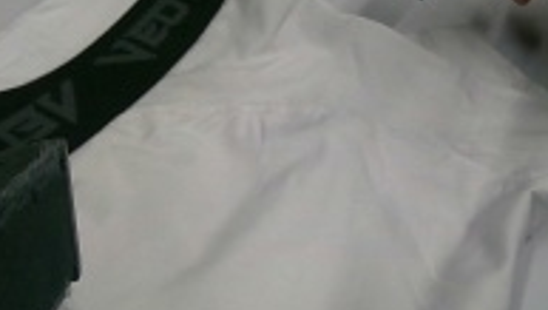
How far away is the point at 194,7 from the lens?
0.28 m

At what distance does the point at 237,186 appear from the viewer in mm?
236

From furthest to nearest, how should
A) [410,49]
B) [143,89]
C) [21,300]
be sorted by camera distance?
1. [410,49]
2. [143,89]
3. [21,300]

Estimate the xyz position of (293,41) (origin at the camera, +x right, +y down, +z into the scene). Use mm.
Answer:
(9, -52, 279)

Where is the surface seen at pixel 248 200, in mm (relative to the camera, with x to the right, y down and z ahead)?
(-9, 17, 234)

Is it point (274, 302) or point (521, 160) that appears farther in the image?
point (521, 160)

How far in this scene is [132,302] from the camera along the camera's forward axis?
20.0 centimetres

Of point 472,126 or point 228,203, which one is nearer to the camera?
point 228,203

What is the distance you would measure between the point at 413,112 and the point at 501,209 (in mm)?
60

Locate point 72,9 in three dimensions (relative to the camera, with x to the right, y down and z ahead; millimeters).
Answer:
(-93, -68, 289)

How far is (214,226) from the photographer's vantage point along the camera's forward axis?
224mm

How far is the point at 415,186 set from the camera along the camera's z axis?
24.7cm

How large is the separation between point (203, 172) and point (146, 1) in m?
0.10

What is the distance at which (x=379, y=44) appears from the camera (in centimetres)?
28.6

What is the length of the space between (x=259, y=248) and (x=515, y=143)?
0.13 metres

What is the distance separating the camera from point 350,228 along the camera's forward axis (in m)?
0.23

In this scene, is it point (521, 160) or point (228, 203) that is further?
point (521, 160)

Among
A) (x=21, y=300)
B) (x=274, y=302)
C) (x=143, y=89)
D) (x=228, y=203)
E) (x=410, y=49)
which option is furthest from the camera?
(x=410, y=49)

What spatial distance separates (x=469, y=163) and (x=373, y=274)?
0.247 feet

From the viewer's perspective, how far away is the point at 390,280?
0.22 m

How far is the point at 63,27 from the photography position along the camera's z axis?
0.28 m

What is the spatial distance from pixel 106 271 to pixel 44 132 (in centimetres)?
5.8

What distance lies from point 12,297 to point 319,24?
9.01 inches
